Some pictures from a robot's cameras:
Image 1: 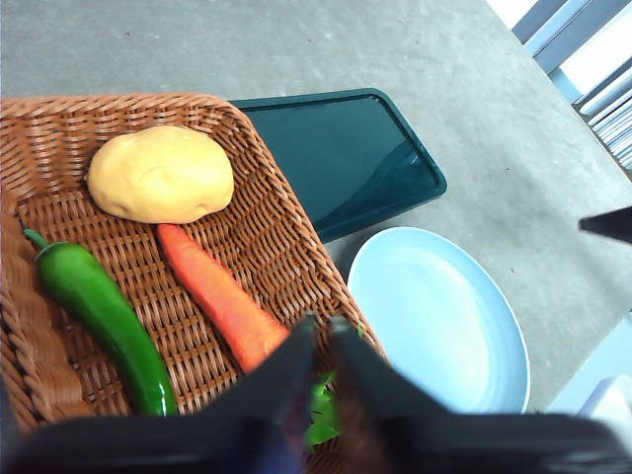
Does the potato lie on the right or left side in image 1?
left
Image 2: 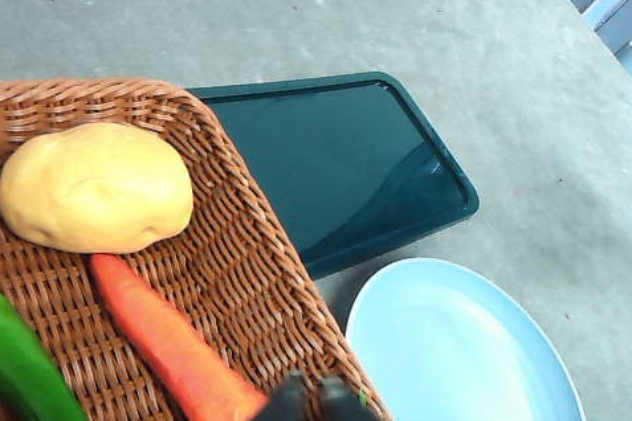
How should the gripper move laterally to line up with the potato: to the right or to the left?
left
